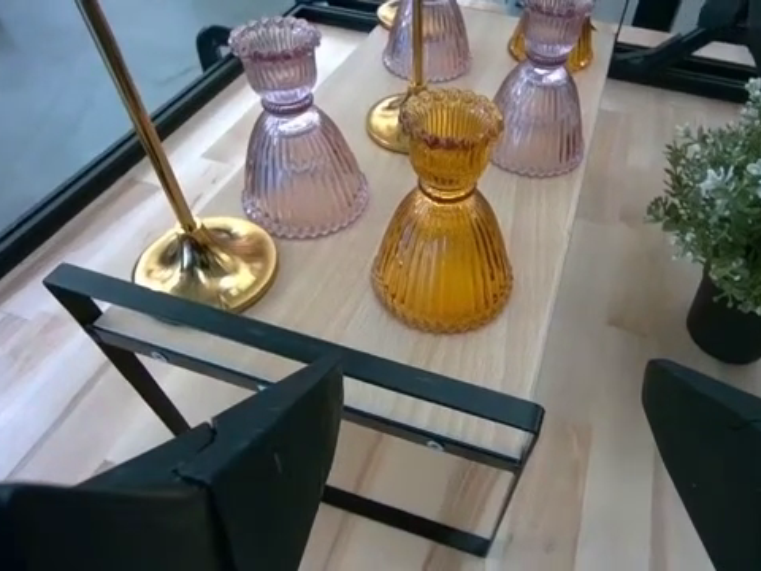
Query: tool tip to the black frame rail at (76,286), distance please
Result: 19.1 cm
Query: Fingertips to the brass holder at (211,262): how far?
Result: 18.1 cm
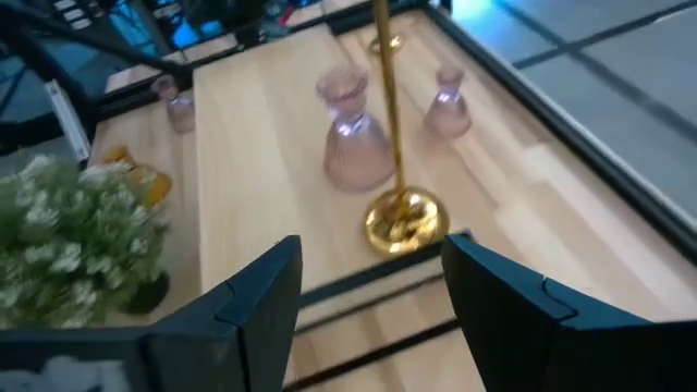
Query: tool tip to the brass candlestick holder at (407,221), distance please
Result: 14.9 cm
